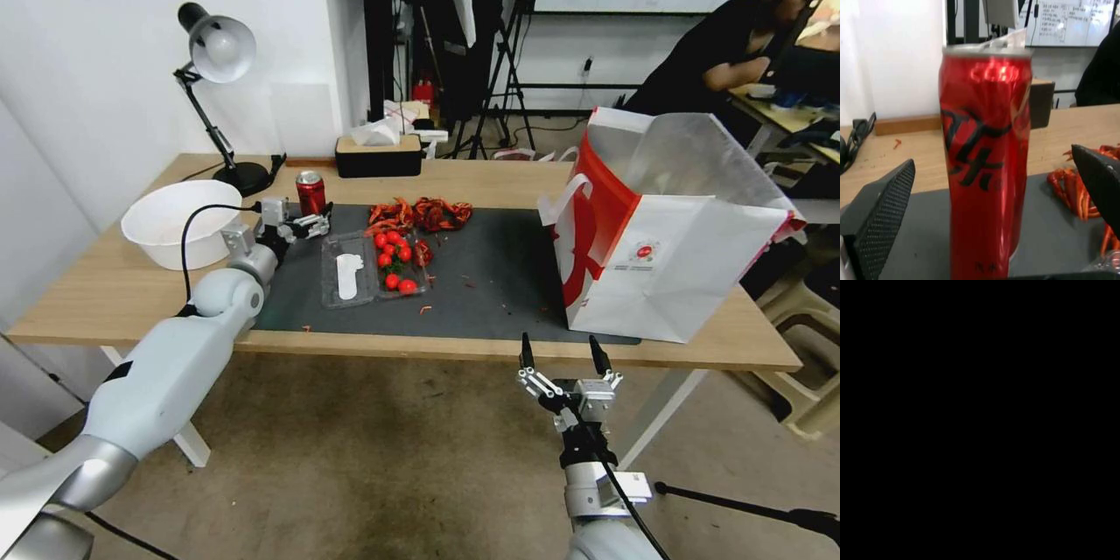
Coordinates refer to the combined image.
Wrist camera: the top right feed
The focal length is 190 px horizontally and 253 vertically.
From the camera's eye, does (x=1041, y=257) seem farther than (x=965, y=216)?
Yes

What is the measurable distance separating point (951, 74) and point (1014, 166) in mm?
51

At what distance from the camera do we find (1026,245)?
0.196m

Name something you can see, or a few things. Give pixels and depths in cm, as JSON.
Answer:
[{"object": "can", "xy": [985, 163], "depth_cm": 10.1}]

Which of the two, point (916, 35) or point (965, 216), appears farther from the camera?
point (916, 35)

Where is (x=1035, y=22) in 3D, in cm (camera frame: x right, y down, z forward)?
(65.0, -101.7, 220.7)

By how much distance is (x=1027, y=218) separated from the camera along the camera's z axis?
22.6cm

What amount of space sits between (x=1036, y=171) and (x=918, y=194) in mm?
185

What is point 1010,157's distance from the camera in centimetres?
10.3

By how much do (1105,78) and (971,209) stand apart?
178.5 centimetres

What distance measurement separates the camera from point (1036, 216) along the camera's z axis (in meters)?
0.228

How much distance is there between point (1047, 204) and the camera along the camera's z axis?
24.4 cm

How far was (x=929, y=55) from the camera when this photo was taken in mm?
411

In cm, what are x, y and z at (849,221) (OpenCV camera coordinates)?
(-5.1, 2.4, 7.2)

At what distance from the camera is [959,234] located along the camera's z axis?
120 millimetres

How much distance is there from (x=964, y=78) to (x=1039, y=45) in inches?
97.23

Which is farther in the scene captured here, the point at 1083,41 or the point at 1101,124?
the point at 1083,41

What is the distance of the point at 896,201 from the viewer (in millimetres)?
93
